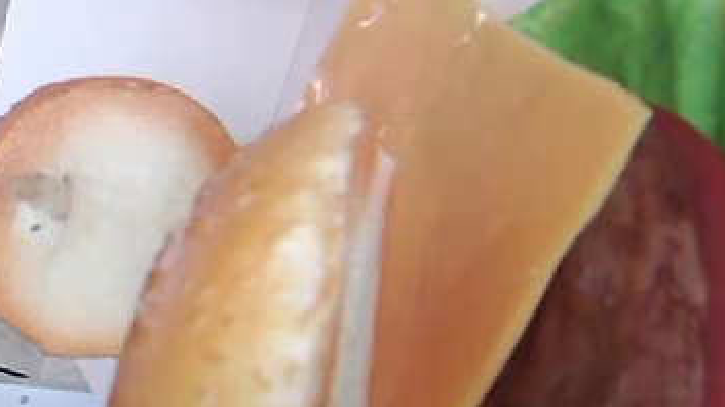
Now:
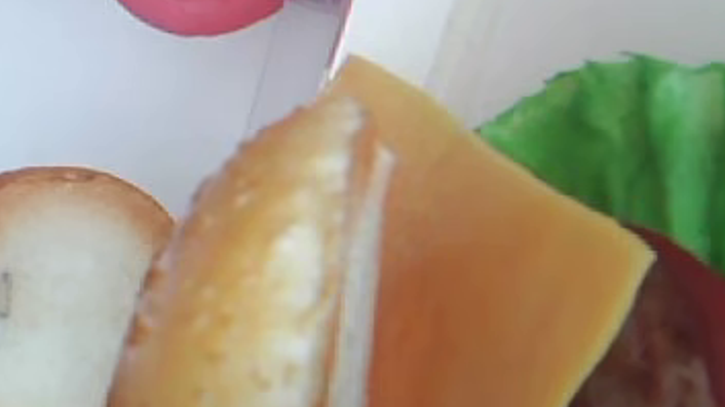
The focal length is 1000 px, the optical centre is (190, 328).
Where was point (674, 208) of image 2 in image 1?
[685, 88]
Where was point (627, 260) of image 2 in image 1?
[625, 122]
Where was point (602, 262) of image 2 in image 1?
[599, 126]
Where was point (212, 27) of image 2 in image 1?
out of view
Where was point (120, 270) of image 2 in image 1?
[175, 178]
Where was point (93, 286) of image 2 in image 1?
[149, 192]
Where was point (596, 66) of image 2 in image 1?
out of view
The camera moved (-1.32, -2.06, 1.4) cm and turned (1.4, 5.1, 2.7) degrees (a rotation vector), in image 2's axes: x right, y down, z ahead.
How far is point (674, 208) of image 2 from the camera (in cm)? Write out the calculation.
Same point in image 1: (685, 88)
Lens distortion: small
Without the rotation = (685, 88) rotated by (-1.4, -5.1, -2.7) degrees = (566, 102)
Shift in x = 566 − 674 = -108 px
Pixels from centre = 566 − 190 = 376 px
Depth = (focal length × move right − pixels from centre × move ahead) / shift = (1000 × (-1.32) − 376 × 1.4) / (-108) = (-1320 − 526.4) / (-108) = -1846.4 / (-108) = 17.1 cm
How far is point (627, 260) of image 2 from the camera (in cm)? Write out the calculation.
Same point in image 1: (625, 122)
Lens distortion: small
Without the rotation = (625, 122) rotated by (-1.4, -5.1, -2.7) degrees = (512, 136)
Shift in y = 136 − 260 = -124 px
Pixels from centre = 136 − 328 = -192 px
Depth = (focal length × move down − pixels from centre × move ahead) / shift = (1000 × (-2.06) − (-192) × 1.4) / (-124) = (-2060 − (-268.8)) / (-124) = -1791.2 / (-124) = 14.4 cm
